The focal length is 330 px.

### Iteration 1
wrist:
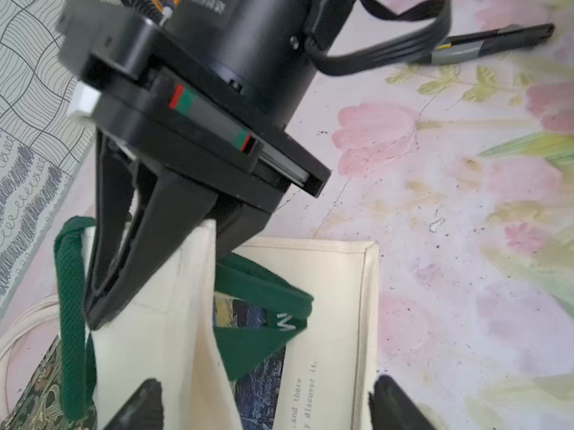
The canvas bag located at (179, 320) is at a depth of 0.116 m.
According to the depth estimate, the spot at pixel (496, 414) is 0.270 m from the camera.
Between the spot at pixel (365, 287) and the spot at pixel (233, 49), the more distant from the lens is the spot at pixel (365, 287).

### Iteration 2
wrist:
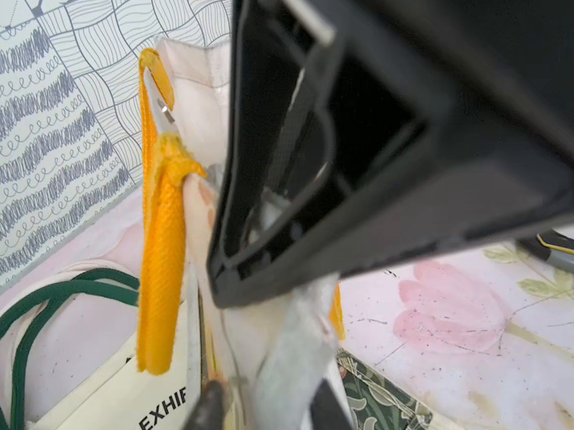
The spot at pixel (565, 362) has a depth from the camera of 0.306 m.
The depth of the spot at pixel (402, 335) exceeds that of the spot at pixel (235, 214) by 0.258 m.
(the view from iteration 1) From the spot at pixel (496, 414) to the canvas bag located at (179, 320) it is 0.274 m.
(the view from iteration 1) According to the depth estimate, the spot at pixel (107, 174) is 0.129 m from the camera.
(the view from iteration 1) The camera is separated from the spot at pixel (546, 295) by 0.294 m.
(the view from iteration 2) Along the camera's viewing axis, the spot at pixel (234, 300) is 0.083 m out.
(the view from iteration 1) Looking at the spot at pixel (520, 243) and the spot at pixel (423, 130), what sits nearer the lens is the spot at pixel (520, 243).
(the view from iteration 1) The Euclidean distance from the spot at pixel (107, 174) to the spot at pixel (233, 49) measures 0.069 m.
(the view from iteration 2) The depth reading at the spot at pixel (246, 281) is 0.075 m.
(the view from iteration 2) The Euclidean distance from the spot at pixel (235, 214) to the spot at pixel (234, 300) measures 0.020 m.
